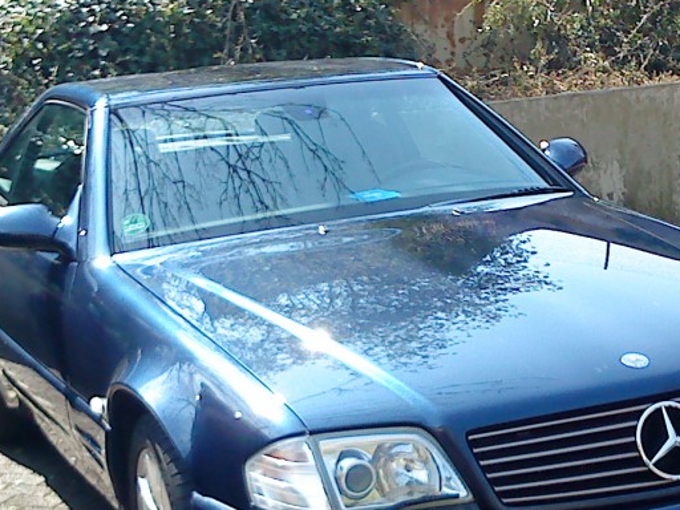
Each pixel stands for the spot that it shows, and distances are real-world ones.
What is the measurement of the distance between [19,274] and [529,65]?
791 cm

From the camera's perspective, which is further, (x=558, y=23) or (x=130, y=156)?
(x=558, y=23)

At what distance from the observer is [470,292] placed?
4.25 meters

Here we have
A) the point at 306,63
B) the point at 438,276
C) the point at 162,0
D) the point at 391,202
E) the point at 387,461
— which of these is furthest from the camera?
the point at 162,0

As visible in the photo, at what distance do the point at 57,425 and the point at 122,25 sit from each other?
7184 millimetres

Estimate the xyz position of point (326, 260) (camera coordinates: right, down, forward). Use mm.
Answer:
(-39, 18, 4596)

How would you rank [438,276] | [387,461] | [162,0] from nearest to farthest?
[387,461] < [438,276] < [162,0]

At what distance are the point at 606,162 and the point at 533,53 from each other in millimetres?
2134

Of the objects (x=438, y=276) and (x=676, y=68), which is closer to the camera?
(x=438, y=276)

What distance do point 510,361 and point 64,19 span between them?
29.1ft

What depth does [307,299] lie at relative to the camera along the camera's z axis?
427cm

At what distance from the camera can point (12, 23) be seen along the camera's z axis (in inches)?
474

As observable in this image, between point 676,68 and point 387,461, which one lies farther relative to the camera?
point 676,68

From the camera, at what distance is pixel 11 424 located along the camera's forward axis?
675 centimetres

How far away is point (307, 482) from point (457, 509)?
34 cm

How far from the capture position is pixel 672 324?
158 inches

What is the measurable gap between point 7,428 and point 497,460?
12.0ft

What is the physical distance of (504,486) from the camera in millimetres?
3586

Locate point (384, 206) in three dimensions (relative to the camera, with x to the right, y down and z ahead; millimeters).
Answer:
(143, -153, 5128)

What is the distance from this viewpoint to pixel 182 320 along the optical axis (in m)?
4.28

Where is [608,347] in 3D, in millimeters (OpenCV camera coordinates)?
(656, 224, 3866)

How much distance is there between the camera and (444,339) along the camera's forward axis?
3.95 meters

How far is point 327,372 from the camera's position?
3.82 metres
